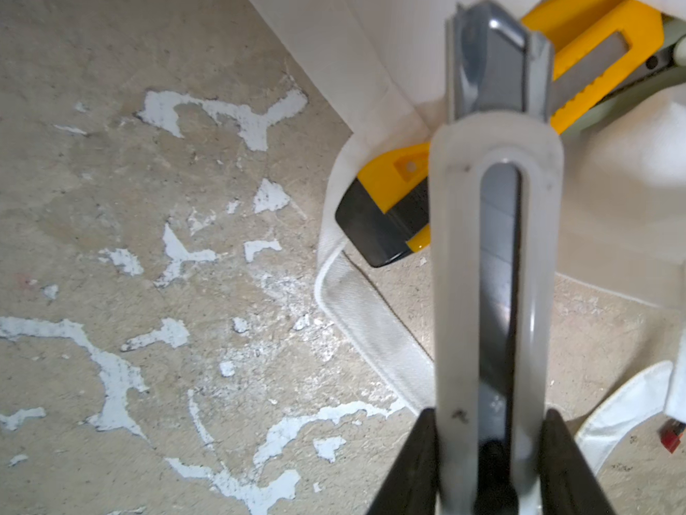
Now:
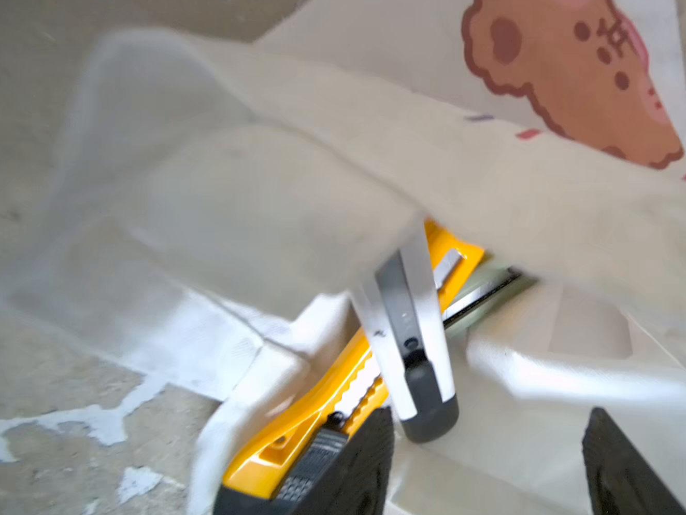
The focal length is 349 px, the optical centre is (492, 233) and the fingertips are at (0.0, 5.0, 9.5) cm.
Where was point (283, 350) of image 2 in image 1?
[404, 97]
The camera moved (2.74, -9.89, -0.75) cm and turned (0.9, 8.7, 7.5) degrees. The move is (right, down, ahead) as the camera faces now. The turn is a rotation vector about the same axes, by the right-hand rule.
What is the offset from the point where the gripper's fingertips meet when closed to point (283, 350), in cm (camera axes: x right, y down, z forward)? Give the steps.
In image 1: (404, 97)
Lens distortion: small
Without the rotation = (404, 97) rotated by (-0.9, -8.7, -7.5) degrees = (328, 113)
Shift in y = 113 - 350 = -237 px
Pixels from centre = 113 - 233 = -120 px
Depth = (focal length * move down - pixels from centre * move ahead) / shift = (349 * (-9.89) - (-120) * (-0.75)) / (-237) = (-3451.61 - 90) / (-237) = -3541.61 / (-237) = 14.9 cm
Right of the camera ~ -8.9 cm
Down from the camera ~ 4.7 cm
From the fingertips = (right, down, depth) - fingertips = (-8.9, 4.7, 14.9) - (0.0, 5.0, 9.5) = (-8.9, -0.3, 5.4) cm
Between the fingers? no
